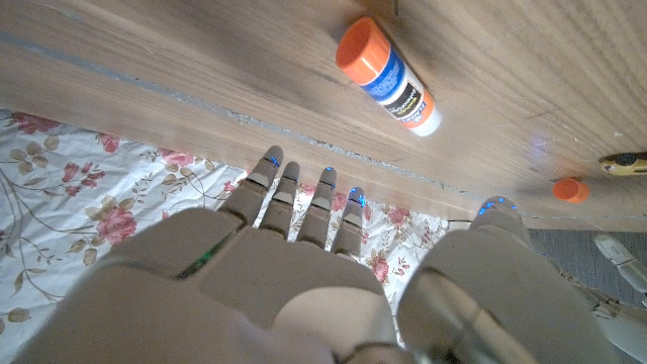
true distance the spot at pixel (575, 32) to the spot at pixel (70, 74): 39 centimetres
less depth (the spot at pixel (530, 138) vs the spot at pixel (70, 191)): The spot at pixel (530, 138)
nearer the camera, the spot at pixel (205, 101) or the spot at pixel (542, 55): The spot at pixel (542, 55)
